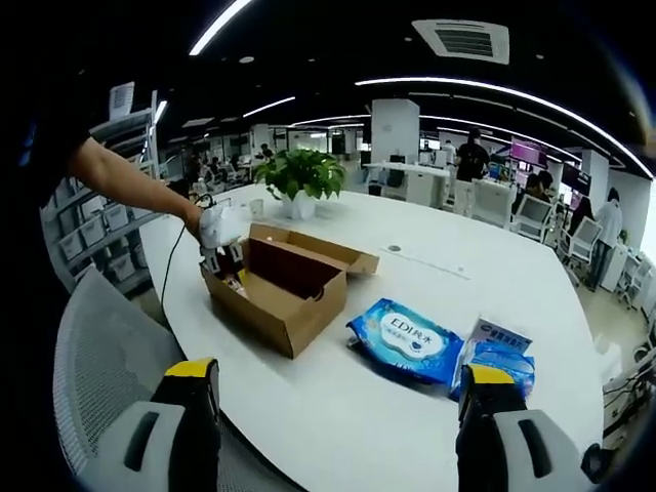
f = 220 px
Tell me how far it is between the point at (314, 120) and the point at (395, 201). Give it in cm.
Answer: about 549.8 centimeters
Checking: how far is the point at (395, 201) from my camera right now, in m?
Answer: about 1.151 meters
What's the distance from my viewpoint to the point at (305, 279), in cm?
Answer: about 44.7 centimeters
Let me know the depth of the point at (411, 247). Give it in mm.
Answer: about 655 millimeters
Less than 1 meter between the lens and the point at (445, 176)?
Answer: no
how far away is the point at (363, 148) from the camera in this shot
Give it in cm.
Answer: about 537.8 centimeters
